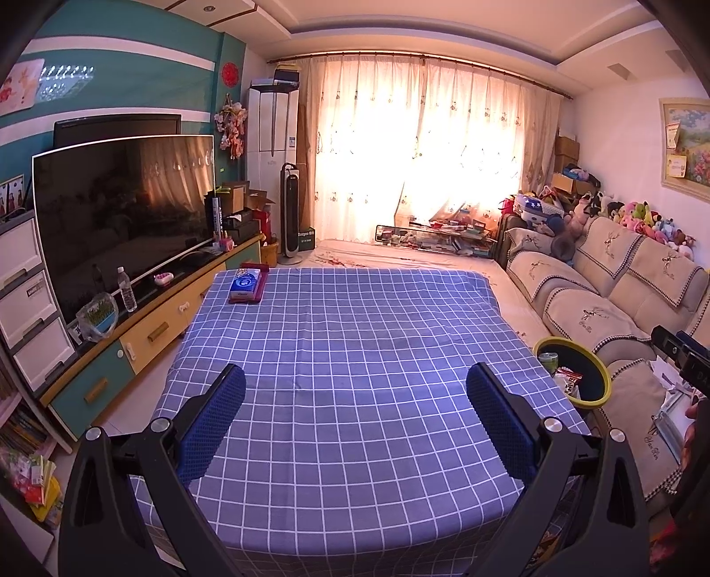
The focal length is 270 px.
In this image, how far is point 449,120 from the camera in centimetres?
233.3

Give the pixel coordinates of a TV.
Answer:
(120, 213)

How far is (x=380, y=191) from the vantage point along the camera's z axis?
2811 millimetres

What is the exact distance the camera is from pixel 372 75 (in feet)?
7.316

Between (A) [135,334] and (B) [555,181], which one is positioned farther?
(B) [555,181]

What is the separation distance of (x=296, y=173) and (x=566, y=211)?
2.738 meters

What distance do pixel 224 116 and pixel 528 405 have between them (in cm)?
269.2

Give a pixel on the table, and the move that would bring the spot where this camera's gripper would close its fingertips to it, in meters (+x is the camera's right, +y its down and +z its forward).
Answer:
[355,337], offset (0.005, 0.041, 0.320)

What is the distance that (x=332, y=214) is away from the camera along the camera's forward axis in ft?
9.755

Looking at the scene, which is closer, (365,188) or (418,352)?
(418,352)

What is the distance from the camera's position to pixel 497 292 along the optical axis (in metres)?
1.845

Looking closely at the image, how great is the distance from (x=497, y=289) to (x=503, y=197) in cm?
135.7

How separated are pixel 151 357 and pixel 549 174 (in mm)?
3863

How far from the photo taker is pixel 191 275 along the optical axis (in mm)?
1433

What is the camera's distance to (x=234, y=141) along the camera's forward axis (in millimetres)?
2011

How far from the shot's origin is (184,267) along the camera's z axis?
149.7 centimetres

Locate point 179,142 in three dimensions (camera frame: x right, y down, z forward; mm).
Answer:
(-1165, -1005, 1353)

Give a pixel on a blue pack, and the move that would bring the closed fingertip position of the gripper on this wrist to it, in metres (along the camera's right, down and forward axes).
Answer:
(245,284), offset (-0.220, -0.051, 0.403)

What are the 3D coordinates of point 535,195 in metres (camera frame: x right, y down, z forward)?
(2.001, -1.066, 2.361)

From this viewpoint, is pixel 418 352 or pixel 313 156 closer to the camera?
pixel 418 352
